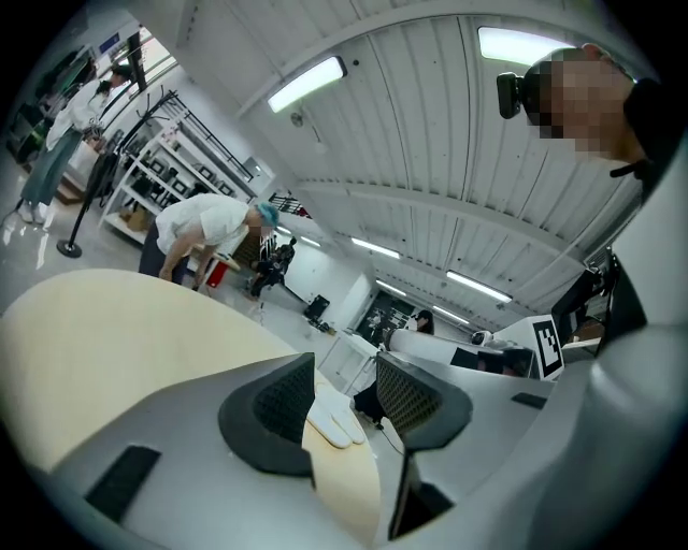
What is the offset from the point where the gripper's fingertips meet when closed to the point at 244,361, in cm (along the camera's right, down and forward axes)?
(-38.5, 27.1, 39.0)

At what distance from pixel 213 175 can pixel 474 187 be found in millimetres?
3840

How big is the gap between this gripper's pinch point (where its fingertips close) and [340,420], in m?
0.616

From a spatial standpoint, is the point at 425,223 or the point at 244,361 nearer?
the point at 244,361

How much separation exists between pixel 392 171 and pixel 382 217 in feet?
4.074

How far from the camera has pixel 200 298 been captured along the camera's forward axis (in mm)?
632

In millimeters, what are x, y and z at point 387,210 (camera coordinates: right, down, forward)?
(778, -1224, 2932)

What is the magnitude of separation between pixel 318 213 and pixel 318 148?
8.596 feet

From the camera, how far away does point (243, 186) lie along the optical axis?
2.552m

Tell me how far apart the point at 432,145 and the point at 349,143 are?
1171mm

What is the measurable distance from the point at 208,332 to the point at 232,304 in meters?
2.717

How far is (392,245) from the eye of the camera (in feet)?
13.374

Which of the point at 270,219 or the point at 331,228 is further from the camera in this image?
the point at 331,228

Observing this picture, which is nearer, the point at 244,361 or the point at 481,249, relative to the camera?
the point at 244,361

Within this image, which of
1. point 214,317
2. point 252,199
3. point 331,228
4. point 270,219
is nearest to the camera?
point 214,317

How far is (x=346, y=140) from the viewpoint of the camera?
195.0 cm

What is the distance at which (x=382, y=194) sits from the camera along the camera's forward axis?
2347 millimetres

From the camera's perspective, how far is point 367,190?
2.520 m

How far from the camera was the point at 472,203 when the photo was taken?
1692 millimetres

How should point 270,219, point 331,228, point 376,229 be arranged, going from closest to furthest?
point 270,219 < point 376,229 < point 331,228

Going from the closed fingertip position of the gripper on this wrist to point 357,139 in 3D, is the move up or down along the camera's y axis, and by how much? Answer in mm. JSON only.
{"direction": "up", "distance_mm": 1909}

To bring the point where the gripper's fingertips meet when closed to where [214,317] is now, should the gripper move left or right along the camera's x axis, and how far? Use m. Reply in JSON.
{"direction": "left", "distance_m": 0.599}

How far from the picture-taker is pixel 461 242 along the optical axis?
96.02 inches

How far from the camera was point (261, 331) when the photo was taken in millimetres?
798

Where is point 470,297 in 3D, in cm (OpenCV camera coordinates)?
(333.4, 62.6, 374.7)

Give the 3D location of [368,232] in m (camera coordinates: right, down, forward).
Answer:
(0.572, -1.106, 4.229)

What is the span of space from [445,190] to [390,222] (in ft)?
4.879
